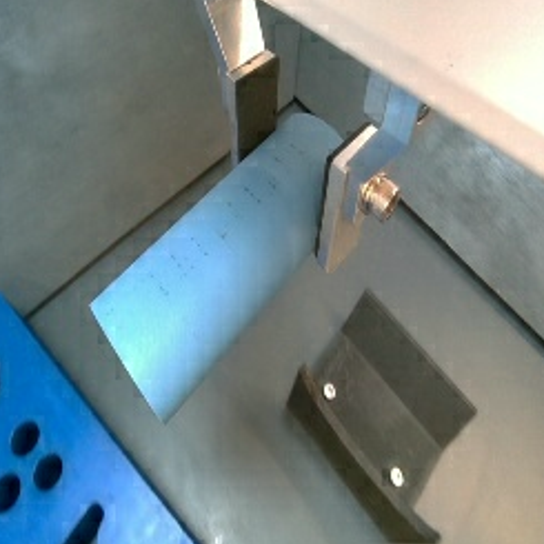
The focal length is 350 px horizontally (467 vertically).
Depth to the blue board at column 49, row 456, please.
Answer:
roughly 24.1 cm
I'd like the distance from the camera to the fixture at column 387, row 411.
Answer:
roughly 31.4 cm
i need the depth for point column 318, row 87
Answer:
roughly 44.5 cm
